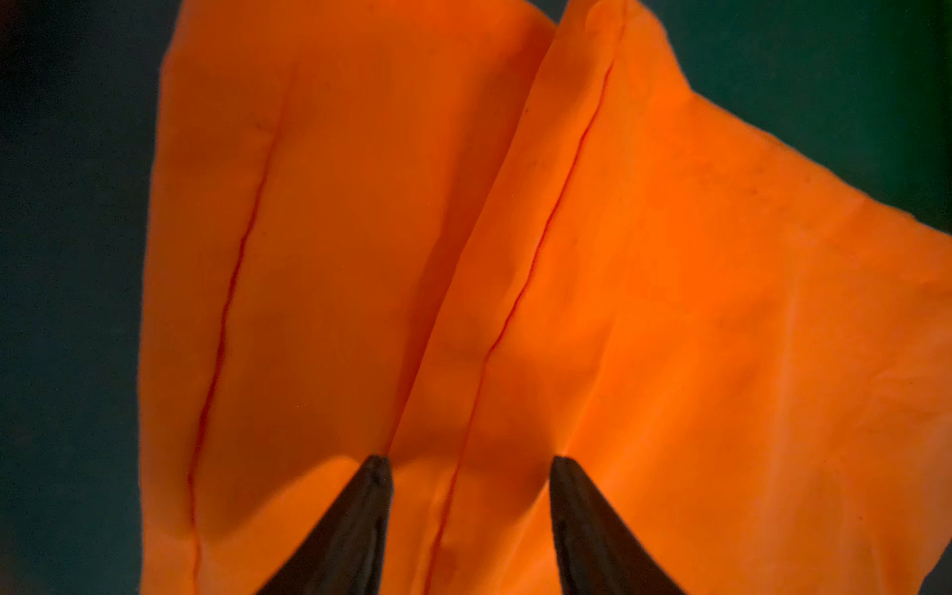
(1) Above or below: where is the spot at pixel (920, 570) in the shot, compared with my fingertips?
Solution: below
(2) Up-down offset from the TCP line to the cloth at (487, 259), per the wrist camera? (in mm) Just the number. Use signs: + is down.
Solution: -50
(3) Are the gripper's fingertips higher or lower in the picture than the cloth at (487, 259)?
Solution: lower
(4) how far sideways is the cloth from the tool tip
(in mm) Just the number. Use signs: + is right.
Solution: 5
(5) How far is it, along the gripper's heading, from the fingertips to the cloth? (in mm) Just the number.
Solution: 34
